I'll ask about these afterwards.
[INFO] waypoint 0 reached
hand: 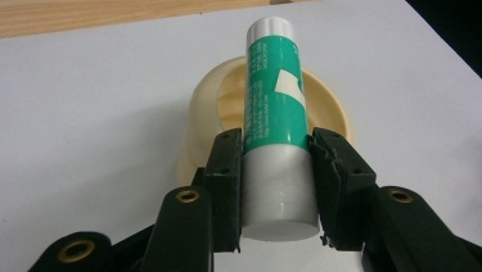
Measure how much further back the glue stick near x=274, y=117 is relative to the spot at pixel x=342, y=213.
about 2.4 centimeters
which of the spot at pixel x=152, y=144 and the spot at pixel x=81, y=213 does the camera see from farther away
the spot at pixel x=152, y=144
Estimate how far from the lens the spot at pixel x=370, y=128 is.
about 31.1 centimeters
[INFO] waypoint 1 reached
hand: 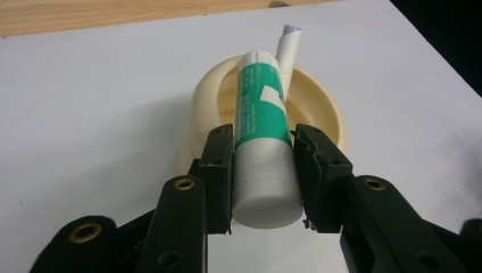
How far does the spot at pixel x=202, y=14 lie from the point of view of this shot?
about 33.7 centimeters
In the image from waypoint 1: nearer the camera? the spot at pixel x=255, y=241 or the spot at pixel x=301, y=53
the spot at pixel x=255, y=241
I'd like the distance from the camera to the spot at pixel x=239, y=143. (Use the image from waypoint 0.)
about 9.6 centimeters
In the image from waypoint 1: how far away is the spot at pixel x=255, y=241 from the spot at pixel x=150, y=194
about 9.3 centimeters
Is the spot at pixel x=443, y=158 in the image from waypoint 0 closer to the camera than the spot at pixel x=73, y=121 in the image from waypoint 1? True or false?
false
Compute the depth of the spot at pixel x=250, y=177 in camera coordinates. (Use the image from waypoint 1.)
about 8.5 centimeters
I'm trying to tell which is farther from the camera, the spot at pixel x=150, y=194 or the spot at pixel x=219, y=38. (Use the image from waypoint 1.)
the spot at pixel x=219, y=38
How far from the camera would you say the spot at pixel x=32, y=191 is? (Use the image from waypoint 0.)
about 18.9 centimeters
